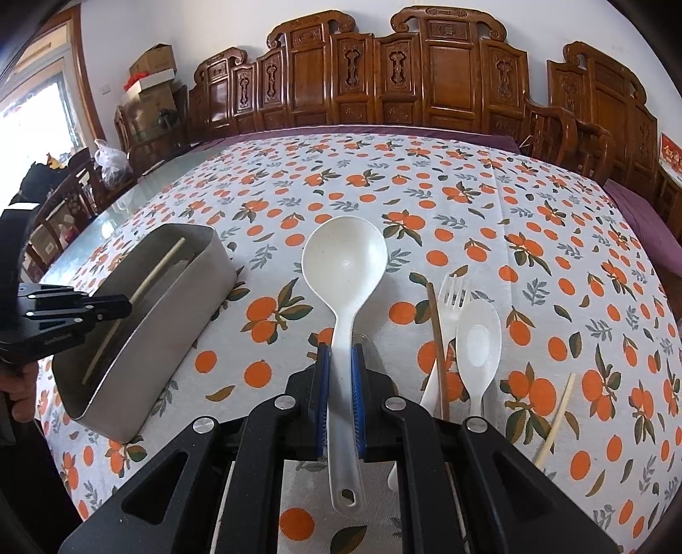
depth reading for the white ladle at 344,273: 16.4 cm
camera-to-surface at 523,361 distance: 14.8 cm
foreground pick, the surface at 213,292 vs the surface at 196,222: The surface at 213,292
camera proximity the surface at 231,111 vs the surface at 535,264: The surface at 535,264
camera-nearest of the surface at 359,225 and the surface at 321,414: The surface at 321,414
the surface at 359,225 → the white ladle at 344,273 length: 3.4 cm
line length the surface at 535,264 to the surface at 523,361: 11.4 cm
